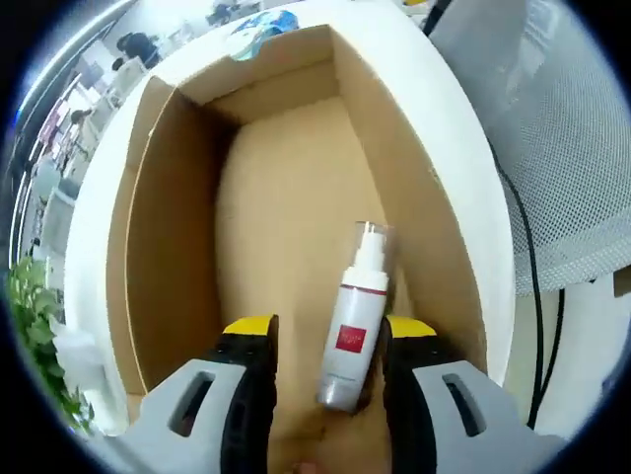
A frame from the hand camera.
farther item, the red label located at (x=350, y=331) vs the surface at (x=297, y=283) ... the surface at (x=297, y=283)
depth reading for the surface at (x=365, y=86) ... 10.4 centimetres
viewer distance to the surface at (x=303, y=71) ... 15.4 centimetres
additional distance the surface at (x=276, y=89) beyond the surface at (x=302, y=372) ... 3.9 centimetres
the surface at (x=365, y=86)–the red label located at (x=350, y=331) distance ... 13.9 centimetres
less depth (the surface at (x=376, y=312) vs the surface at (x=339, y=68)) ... the surface at (x=376, y=312)
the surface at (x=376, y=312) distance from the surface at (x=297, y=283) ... 6.6 centimetres
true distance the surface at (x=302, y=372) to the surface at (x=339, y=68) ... 24.9 centimetres
